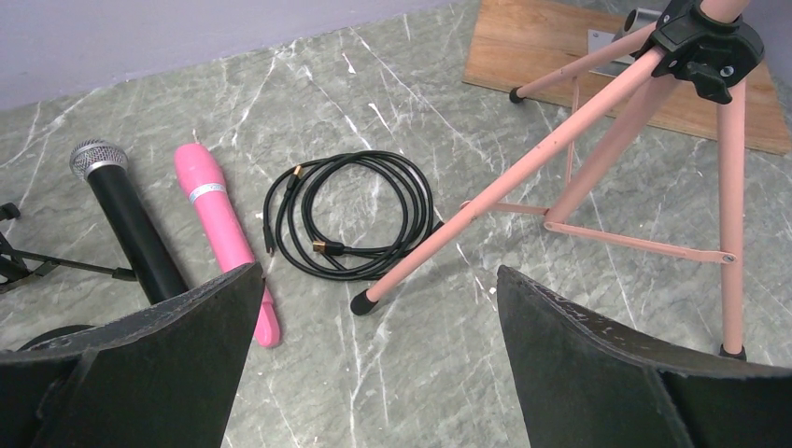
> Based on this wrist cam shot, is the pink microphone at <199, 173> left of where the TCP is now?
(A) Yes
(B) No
A
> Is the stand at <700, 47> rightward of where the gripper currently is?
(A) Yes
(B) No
A
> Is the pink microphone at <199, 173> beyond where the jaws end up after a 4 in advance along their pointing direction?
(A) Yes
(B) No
A
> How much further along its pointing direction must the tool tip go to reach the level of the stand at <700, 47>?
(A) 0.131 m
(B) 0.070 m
A
